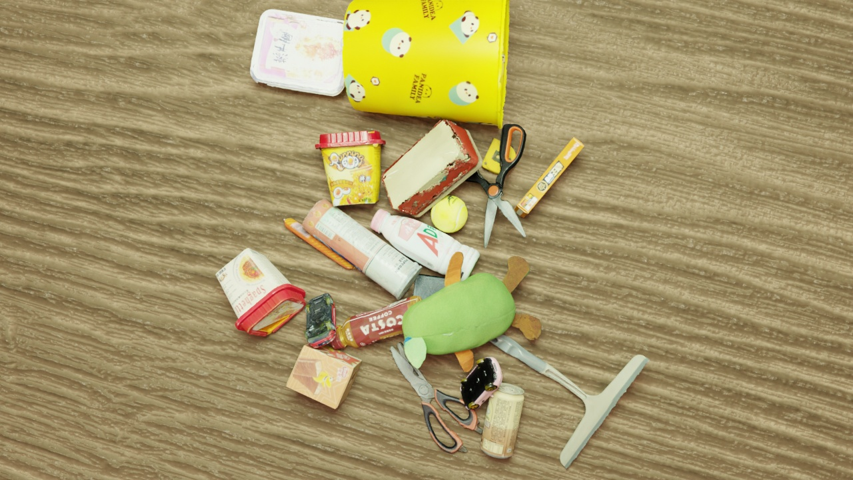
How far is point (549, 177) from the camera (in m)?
1.057
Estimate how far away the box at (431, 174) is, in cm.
103.5
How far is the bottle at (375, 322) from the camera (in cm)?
107.4
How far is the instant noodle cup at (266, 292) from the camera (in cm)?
107.4
